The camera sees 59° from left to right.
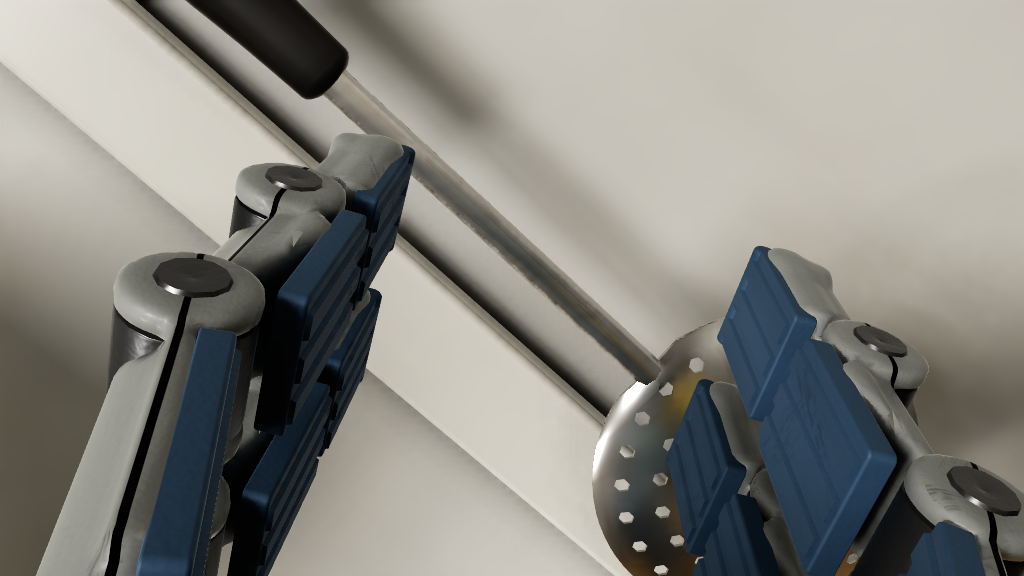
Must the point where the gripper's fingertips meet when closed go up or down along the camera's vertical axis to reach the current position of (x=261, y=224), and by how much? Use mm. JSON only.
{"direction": "up", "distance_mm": 21}

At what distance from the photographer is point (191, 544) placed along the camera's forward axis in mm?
63

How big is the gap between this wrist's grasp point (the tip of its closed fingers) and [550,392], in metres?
0.168

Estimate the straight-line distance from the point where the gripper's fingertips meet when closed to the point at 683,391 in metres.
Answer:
0.128

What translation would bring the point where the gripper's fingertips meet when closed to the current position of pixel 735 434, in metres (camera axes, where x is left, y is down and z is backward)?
(-0.032, 0.012, -0.004)

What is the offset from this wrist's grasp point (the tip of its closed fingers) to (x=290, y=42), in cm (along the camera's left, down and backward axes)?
(6.4, -7.7, -9.0)

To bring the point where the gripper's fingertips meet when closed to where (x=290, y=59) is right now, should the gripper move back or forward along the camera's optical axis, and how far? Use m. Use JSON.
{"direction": "forward", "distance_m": 0.091}

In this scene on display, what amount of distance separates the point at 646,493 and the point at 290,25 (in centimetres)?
16.9

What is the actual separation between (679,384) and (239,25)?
0.158 m

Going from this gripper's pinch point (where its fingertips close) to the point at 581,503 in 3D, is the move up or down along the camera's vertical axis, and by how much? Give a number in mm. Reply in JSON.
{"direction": "down", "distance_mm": 65}

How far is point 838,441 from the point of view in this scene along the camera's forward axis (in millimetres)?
108

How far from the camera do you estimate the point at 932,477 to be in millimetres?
98

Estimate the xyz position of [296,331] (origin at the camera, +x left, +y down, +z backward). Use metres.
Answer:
(0.024, 0.005, -0.100)

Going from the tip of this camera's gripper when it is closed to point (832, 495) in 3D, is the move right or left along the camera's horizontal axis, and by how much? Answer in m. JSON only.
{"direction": "right", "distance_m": 0.032}

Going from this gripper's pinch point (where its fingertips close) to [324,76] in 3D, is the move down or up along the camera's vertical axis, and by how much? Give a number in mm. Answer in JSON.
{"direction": "up", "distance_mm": 69}

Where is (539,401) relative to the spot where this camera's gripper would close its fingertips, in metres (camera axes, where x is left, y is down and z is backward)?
(-0.004, 0.027, -0.167)

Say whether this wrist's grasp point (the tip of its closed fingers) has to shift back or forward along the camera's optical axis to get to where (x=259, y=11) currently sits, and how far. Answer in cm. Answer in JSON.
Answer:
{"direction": "forward", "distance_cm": 8.7}

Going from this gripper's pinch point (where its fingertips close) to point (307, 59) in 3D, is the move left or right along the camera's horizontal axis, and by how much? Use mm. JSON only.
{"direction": "left", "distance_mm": 60}

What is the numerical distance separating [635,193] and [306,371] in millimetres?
229

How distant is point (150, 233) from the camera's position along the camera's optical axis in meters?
0.313
